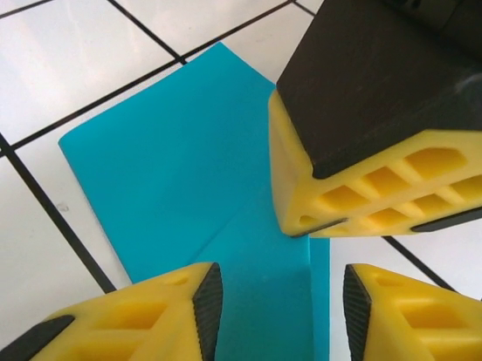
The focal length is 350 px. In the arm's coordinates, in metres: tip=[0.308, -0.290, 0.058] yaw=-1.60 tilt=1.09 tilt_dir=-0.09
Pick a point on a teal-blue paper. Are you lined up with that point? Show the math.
Teal-blue paper: pixel (184, 169)
Spot straight below the gripper: (270, 310)
Offset right in the picture ≈ -0.042 m
Offset up in the picture ≈ 0.064 m
Picture right, in the arm's axes = (cos(yaw), sin(yaw)) = (cos(-1.60), sin(-1.60)) = (-0.029, -1.000)
Picture up, in the arm's axes = (-sin(yaw), cos(yaw)) = (1.000, -0.029)
Move = offset right * picture right + offset up * picture up = -0.042 * (-0.029, -1.000) + 0.064 * (1.000, -0.029) = (0.065, 0.040) m
Target = tip + move = (0.308, -0.290) + (0.065, 0.040) = (0.373, -0.250) m
Length of the move = sqrt(0.065^2 + 0.040^2) = 0.076 m
Lined up (within 0.02 m)? 0.076 >= 0.02, so no
